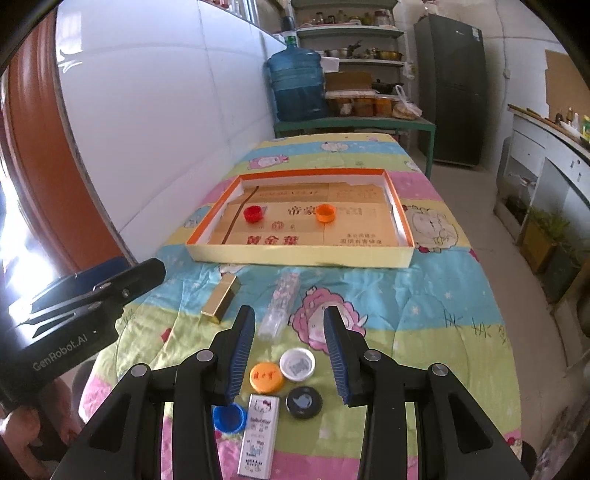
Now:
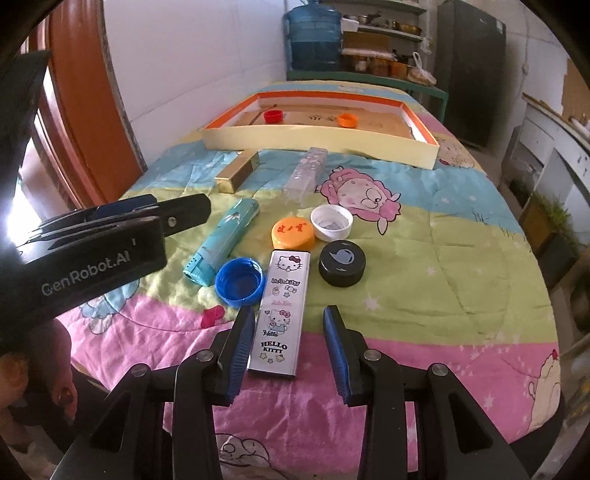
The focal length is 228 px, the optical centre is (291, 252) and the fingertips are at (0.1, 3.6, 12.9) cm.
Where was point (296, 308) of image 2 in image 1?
[267, 440]
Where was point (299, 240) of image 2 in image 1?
[270, 386]
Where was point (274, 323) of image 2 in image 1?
[253, 448]
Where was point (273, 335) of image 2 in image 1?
[253, 456]
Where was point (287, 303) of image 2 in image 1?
[261, 436]
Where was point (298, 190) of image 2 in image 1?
[270, 334]
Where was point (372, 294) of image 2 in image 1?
[327, 425]
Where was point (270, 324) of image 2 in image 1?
[250, 449]
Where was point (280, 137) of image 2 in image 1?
[257, 255]
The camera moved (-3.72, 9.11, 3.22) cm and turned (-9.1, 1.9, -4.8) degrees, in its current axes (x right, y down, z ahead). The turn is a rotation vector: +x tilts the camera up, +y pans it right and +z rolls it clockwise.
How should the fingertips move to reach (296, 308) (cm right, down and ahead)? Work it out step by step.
Same point in image 1: (267, 440)
Lens distortion: too large to triangulate
Depth ≈ 12.1 cm
Right of the camera = (x - centre x) × depth / focal length = (296 - 291) × 12.1 / 228 = 0.3 cm
Down from the camera = (y - centre y) × depth / focal length = (308 - 252) × 12.1 / 228 = 3.0 cm
From the fingertips = (right, down, depth) - fingertips = (0.3, 3.0, 12.1) - (0.1, 3.6, 12.9) = (0.2, -0.6, -0.8) cm
Is that point where the fingertips would close? yes
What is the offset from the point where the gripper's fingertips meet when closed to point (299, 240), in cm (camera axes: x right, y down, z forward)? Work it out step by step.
Same point in image 1: (270, 386)
Lens distortion: too large to triangulate
Depth ≈ 15.0 cm
Right of the camera = (x - centre x) × depth / focal length = (299 - 291) × 15.0 / 228 = 0.5 cm
Down from the camera = (y - centre y) × depth / focal length = (240 - 252) × 15.0 / 228 = -0.8 cm
From the fingertips = (right, down, depth) - fingertips = (0.5, -0.8, 15.0) - (0.1, 3.6, 12.9) = (0.4, -4.4, 2.1) cm
Is that point where the fingertips would close? no
